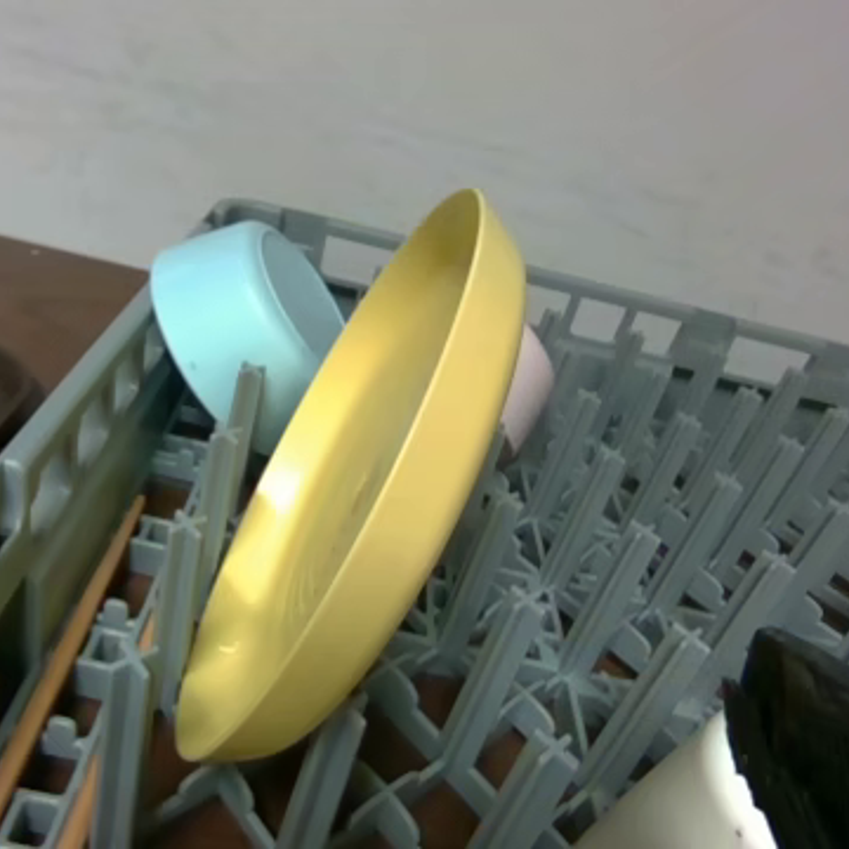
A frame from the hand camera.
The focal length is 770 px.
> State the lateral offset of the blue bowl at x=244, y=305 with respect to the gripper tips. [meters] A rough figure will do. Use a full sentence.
The side offset from the fingertips to the blue bowl at x=244, y=305 works out to 0.04 meters left.
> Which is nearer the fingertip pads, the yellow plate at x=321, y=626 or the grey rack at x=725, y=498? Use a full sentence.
Of the yellow plate at x=321, y=626 and the grey rack at x=725, y=498, the one with less distance to the fingertips is the yellow plate.
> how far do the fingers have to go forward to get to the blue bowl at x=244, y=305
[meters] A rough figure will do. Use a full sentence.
Depth-wise, along the approach, the blue bowl at x=244, y=305 lies in front of the fingers by 0.24 meters.
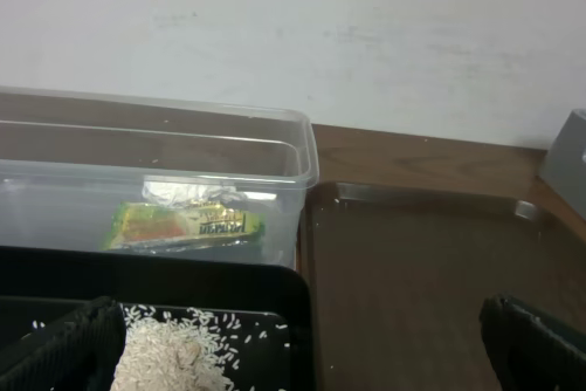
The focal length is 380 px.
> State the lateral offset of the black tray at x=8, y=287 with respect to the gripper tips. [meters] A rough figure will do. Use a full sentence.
The side offset from the fingertips to the black tray at x=8, y=287 works out to 0.21 meters left.
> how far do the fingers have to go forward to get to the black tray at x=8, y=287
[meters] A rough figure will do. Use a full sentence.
Depth-wise, along the approach, the black tray at x=8, y=287 lies in front of the fingers by 0.14 meters.
